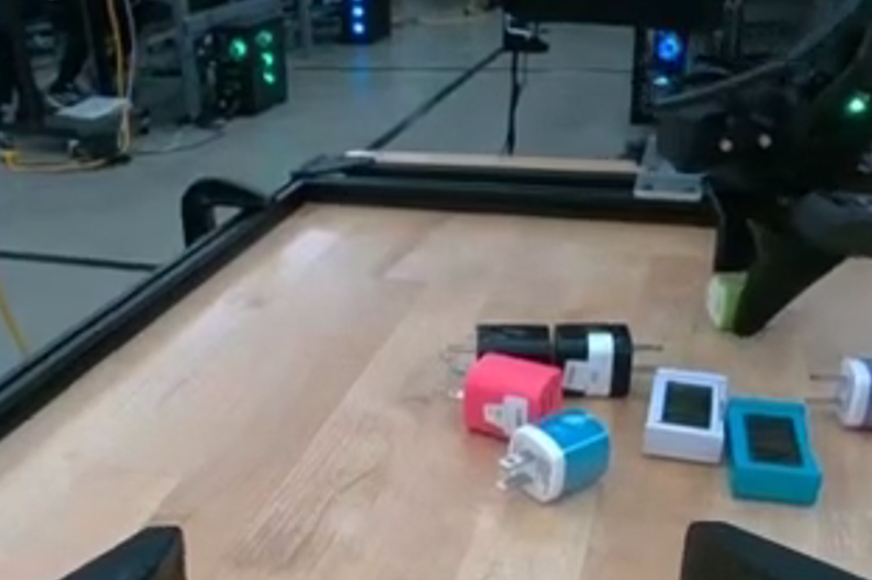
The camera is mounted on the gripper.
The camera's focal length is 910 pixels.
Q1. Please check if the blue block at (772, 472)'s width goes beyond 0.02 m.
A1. yep

